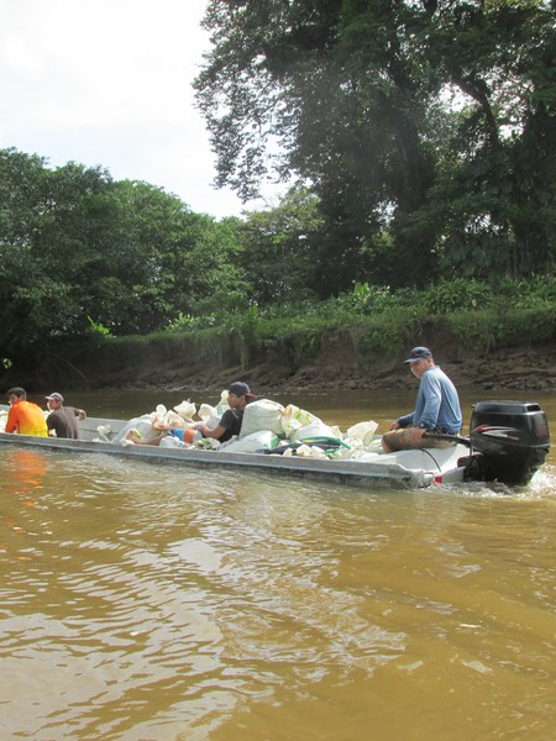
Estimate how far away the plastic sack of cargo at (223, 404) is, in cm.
876.6
